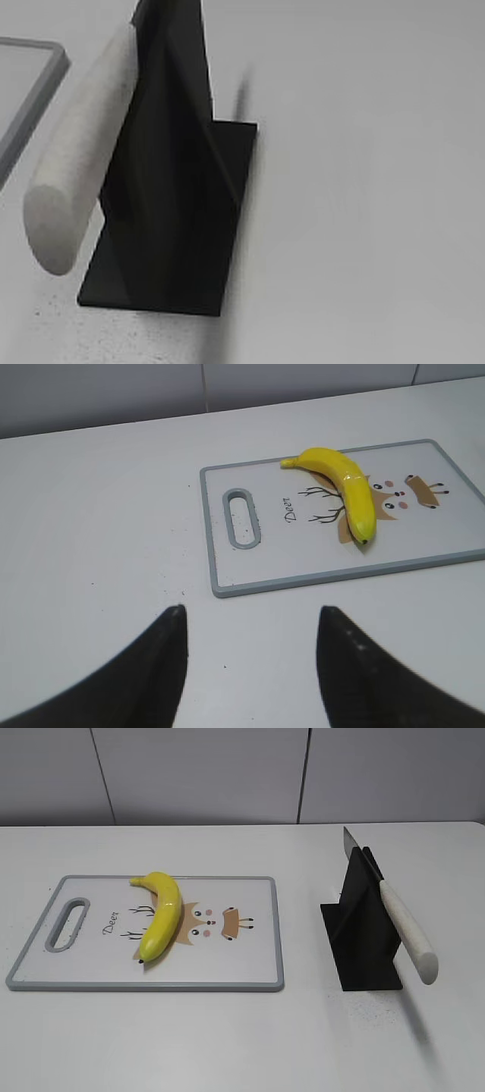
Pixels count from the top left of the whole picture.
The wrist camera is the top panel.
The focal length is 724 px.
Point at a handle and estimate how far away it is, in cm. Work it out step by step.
Pixel: (76, 147)
Edges: (49, 135), (112, 156)
Size in pixels = sqrt((112 - 49)**2 + (156 - 135)**2) = 66 px
Real size ~ 2.5 cm
Distance = focal length * real size / size in pixels = 724 * 2.5 / 66 = 27.4 cm
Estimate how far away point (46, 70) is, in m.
0.517
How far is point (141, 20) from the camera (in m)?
0.346
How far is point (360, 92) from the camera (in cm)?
52.5
